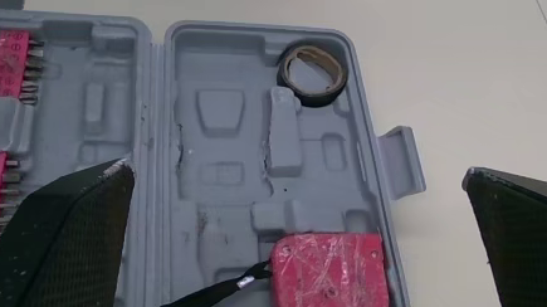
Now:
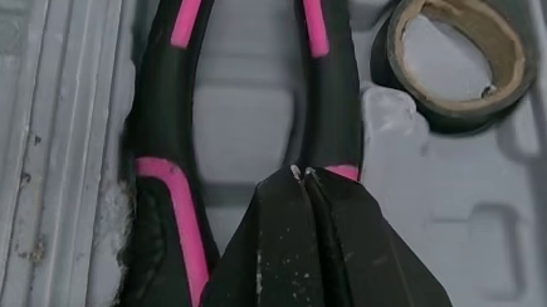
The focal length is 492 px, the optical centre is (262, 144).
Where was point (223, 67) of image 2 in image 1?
[211, 83]
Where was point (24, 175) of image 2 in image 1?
[142, 118]
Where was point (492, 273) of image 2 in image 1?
[331, 160]
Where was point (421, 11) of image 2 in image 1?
[297, 56]
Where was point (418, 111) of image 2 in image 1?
[295, 95]
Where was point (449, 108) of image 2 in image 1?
[311, 96]
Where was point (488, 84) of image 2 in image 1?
[328, 85]
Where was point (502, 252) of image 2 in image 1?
[336, 152]
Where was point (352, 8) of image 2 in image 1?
[266, 56]
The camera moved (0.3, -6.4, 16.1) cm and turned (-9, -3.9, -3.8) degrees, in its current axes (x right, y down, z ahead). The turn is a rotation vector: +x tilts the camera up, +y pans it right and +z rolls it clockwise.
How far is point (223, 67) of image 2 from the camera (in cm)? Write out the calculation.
Match in image 1: (211, 83)
Lens distortion: small
Corrected for the turn = (211, 83) rotated by (9, 3.9, 3.8) degrees = (250, 1)
Parallax in y = 1 − 67 = -66 px
Pixels from centre = 1 − 144 = -143 px
Depth = (focal length × move down − pixels from centre × move ahead) / parallax = (492 × (-6.4) − (-143) × 16.1) / (-66) = (-3148.8 − (-2302.3)) / (-66) = -846.5 / (-66) = 12.8 cm
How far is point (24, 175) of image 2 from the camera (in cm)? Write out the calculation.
Match in image 1: (142, 118)
Lens distortion: small
Corrected for the turn = (142, 118) rotated by (9, 3.9, 3.8) degrees = (179, 33)
Parallax in x = 179 − 24 = 155 px
Pixels from centre = 179 − 262 = -83 px
Depth = (focal length × move right − pixels from centre × move ahead) / parallax = (492 × 0.3 − (-83) × 16.1) / 155 = (147.6 − (-1336.3)) / 155 = 1483.9 / 155 = 9.6 cm
